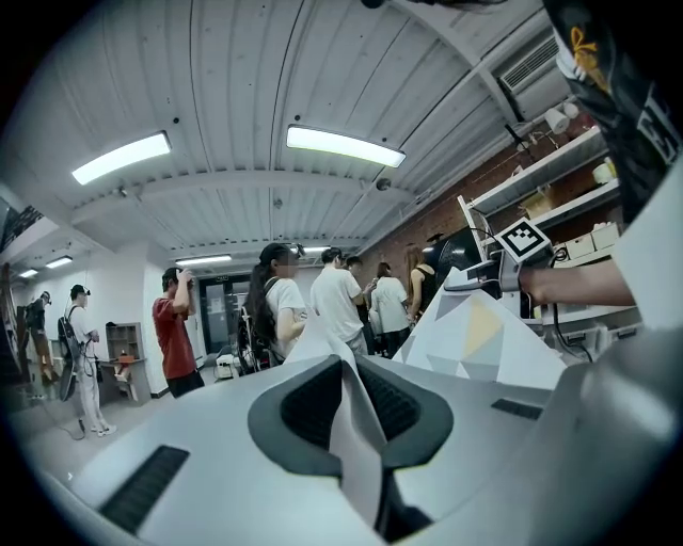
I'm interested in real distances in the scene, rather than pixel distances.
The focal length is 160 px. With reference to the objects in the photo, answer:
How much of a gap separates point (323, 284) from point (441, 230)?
2.248m

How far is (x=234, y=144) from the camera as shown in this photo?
1233 mm

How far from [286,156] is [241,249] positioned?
96.12 inches

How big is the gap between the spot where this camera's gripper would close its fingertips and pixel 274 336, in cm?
73.4

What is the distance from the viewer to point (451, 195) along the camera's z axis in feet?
7.044

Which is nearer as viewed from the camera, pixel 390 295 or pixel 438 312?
pixel 438 312

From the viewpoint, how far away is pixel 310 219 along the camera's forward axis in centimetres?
308.7

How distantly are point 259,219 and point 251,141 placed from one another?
1569 mm

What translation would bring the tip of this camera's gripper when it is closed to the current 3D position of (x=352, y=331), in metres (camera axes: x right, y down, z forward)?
(0.057, 0.406, 1.148)

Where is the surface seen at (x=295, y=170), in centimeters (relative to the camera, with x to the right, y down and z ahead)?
(-64.9, -137.2, 184.0)

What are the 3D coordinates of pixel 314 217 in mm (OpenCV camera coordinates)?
(-597, -1135, 3027)

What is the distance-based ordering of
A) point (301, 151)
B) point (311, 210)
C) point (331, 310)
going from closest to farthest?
point (331, 310)
point (301, 151)
point (311, 210)

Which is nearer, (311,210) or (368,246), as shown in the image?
(311,210)

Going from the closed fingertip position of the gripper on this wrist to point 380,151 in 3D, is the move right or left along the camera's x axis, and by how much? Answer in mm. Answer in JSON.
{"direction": "right", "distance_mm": 350}

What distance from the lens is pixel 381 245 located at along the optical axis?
3.887m

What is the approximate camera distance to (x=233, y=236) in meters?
2.948

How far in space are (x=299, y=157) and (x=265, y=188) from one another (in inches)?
27.92

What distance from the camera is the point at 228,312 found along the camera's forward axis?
3879 millimetres

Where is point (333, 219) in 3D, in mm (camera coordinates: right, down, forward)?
(-235, -1170, 3272)

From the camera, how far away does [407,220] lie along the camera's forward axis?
3.053 meters

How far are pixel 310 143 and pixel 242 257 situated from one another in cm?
337.8

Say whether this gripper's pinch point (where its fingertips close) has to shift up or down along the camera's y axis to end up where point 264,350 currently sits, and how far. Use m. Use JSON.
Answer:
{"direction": "down", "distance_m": 0.292}

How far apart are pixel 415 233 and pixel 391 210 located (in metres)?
0.763

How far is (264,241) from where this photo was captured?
3464mm

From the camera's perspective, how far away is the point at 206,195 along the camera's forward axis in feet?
5.705

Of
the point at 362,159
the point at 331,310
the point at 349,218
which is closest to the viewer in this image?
the point at 331,310

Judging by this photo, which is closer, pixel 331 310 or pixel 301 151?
pixel 331 310
